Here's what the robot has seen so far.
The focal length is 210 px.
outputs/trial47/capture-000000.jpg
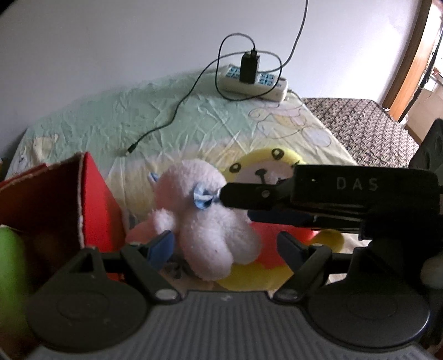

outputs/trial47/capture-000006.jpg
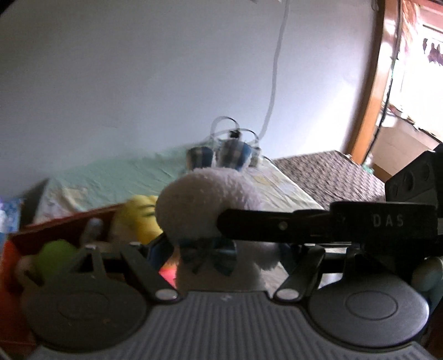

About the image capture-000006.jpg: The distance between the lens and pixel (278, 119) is 830 mm.
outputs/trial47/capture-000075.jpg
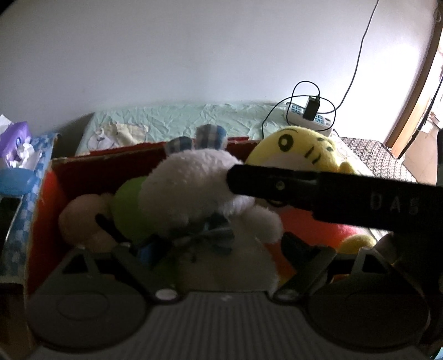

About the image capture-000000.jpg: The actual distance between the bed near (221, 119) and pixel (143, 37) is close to 300 mm.
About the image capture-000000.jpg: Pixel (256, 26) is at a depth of 457 mm.
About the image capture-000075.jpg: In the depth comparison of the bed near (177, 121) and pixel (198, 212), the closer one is pixel (198, 212).
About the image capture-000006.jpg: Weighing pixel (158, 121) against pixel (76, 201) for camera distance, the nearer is pixel (76, 201).
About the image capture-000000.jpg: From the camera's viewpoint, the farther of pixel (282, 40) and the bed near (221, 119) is pixel (282, 40).
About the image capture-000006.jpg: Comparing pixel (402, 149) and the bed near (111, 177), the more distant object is pixel (402, 149).
